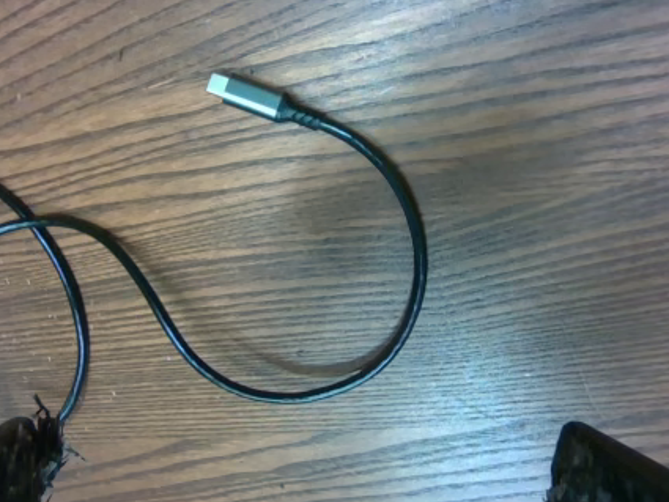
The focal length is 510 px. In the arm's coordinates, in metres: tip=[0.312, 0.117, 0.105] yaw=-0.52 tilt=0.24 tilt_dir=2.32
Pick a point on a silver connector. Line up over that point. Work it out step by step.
Silver connector: pixel (236, 90)
Spot straight below the gripper: (376, 248)
Error right in the picture ~ -0.053 m
Error up in the picture ~ 0.058 m
Picture right, in the arm's axes = (cos(yaw), sin(yaw)) = (cos(-0.52), sin(-0.52)) = (0.868, -0.497)
Picture up, in the arm's axes = (-sin(yaw), cos(yaw)) = (0.497, 0.868)
Move = error right * picture right + error up * picture up = -0.053 * (0.868, -0.497) + 0.058 * (0.497, 0.868) = (-0.017, 0.077) m
New position = tip + move = (0.312, 0.117) + (-0.017, 0.077) = (0.295, 0.194) m
Length of the move = sqrt((-0.017)**2 + 0.077**2) = 0.079 m
Lined up before moving (within 0.02 m)? 0.079 >= 0.02, so no
